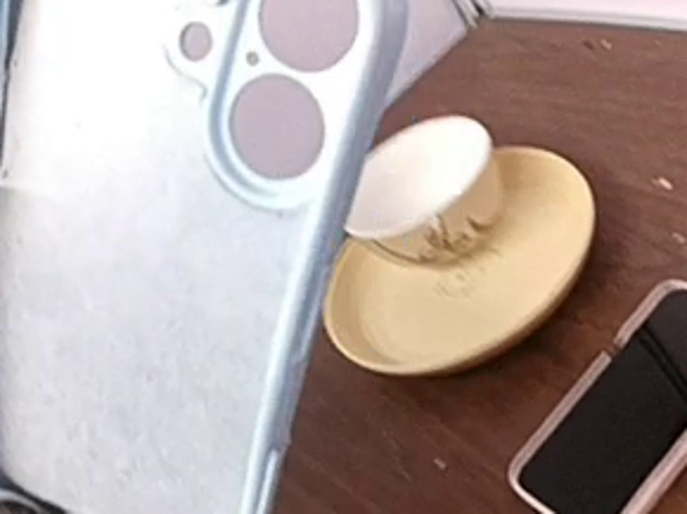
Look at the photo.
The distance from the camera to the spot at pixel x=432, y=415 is 19 in.
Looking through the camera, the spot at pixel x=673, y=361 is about 15 in away.
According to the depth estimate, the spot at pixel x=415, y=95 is 31 in from the camera.
